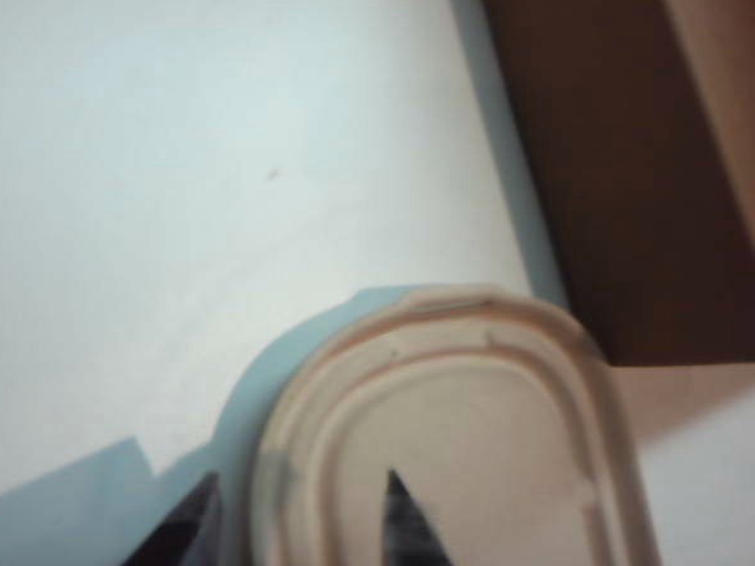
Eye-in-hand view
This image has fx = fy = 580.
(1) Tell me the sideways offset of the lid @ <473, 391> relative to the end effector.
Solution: For the lid @ <473, 391>: 4.3 centimeters to the right.
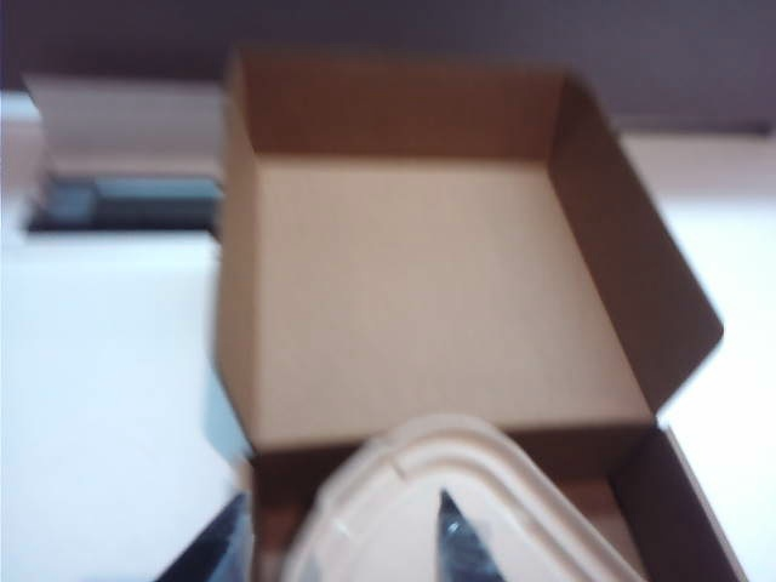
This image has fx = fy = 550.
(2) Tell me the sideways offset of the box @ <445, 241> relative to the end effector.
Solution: For the box @ <445, 241>: 3.5 centimeters to the right.
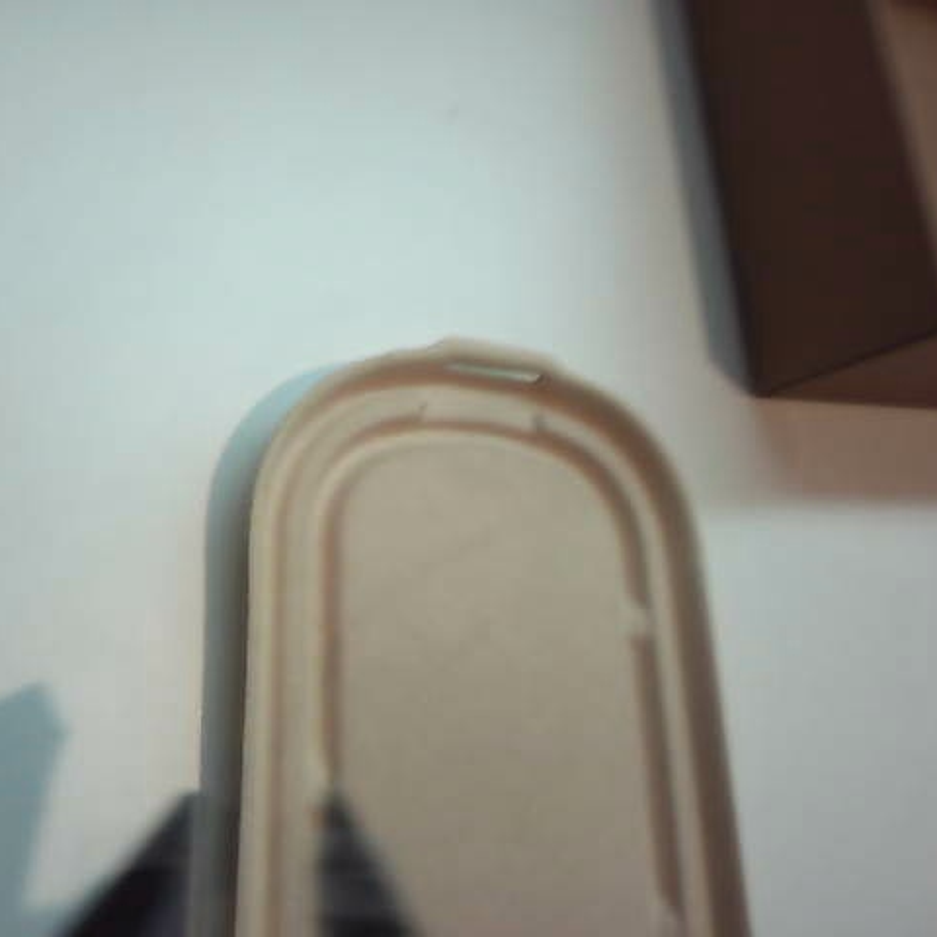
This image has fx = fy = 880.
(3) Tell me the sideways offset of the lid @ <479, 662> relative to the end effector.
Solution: For the lid @ <479, 662>: 4.0 centimeters to the right.
